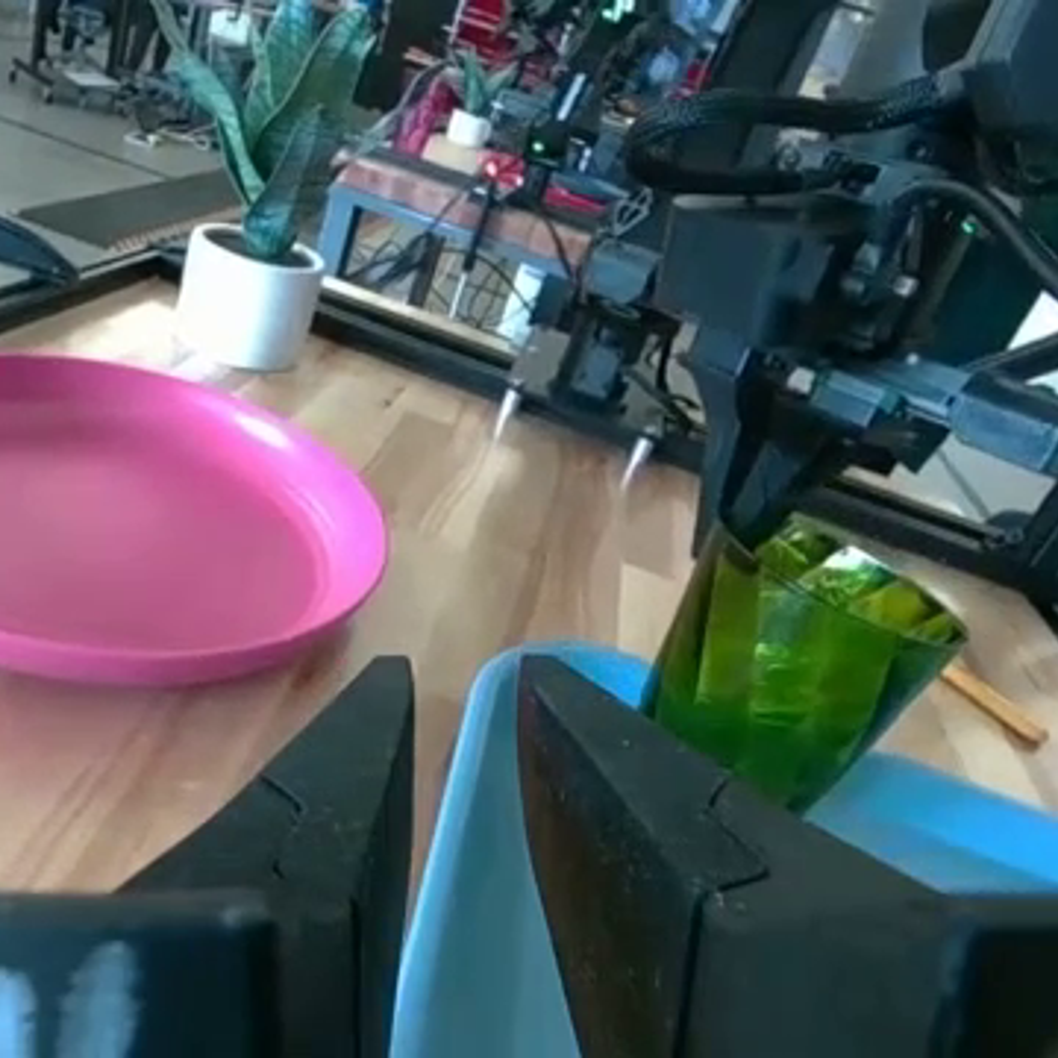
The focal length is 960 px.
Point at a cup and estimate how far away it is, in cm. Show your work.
Pixel: (809, 645)
Opposite edges: (686, 588), (891, 722)
Apparent span = sqrt((891 - 686)**2 + (722 - 588)**2) = 245 px
Physical span ~ 7.8 cm
Distance = focal length * physical span / apparent span = 960 * 7.8 / 245 = 30.6 cm
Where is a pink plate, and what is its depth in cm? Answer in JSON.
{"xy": [77, 515], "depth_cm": 43.4}
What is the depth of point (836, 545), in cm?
35.2
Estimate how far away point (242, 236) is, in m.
0.661
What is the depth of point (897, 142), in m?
0.288
